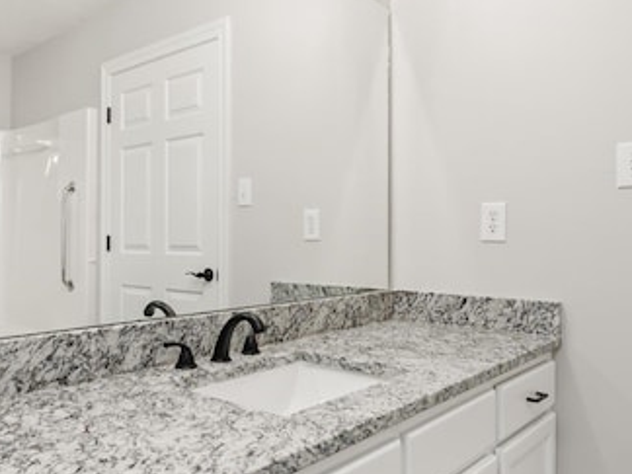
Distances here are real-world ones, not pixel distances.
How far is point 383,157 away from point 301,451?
4.70 feet

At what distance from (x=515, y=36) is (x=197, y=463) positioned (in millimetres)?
1641

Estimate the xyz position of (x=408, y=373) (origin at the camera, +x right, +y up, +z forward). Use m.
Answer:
(0.20, -0.30, 1.29)

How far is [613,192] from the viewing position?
1711mm

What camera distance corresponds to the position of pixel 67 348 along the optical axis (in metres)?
1.11

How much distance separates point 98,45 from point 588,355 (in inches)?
61.2

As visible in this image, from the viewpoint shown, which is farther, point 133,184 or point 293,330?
point 293,330

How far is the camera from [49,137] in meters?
1.14

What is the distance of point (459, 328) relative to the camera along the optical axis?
1910mm

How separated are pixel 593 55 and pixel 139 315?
145 centimetres

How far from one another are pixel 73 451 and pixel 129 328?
0.49 m

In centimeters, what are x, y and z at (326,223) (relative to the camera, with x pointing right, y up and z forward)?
(3, 4, 190)

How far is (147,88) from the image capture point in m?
1.39

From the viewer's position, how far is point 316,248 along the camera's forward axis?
6.12 feet

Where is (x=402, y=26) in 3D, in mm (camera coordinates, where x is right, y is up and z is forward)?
(297, 744, 2108)

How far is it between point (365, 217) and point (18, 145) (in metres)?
1.20

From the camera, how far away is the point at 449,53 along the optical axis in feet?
6.57

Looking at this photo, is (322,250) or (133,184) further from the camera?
(322,250)

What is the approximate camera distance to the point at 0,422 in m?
0.87

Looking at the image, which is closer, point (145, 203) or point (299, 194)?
point (145, 203)

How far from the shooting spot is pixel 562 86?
1795 mm
